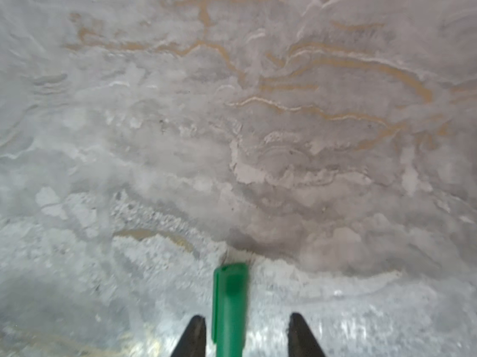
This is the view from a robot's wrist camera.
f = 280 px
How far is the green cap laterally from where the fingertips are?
Left by 8 mm.

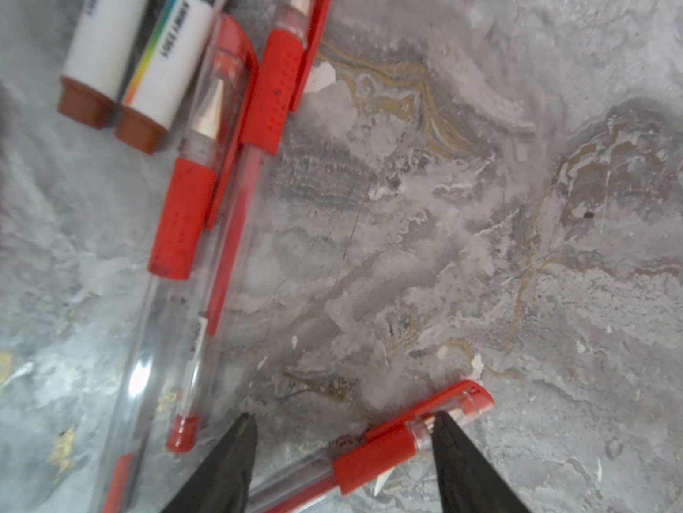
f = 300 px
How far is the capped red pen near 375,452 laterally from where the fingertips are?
Right by 10 mm.

